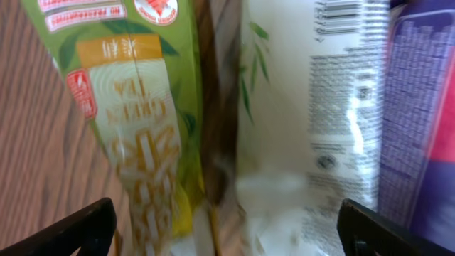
If the white packet at (313, 40) drifted to the left in the image, would it gain clearance from the purple packet at (416, 202)?
yes
If someone blew on the white packet at (313, 40) from the side facing away from the middle of the photo, which way would it drift in the image, left or right?
left
Is the gripper's horizontal pixel coordinate smaller or larger than the purple packet at (416, 202)'s, when x is measured from the left edge of the camera image?
smaller
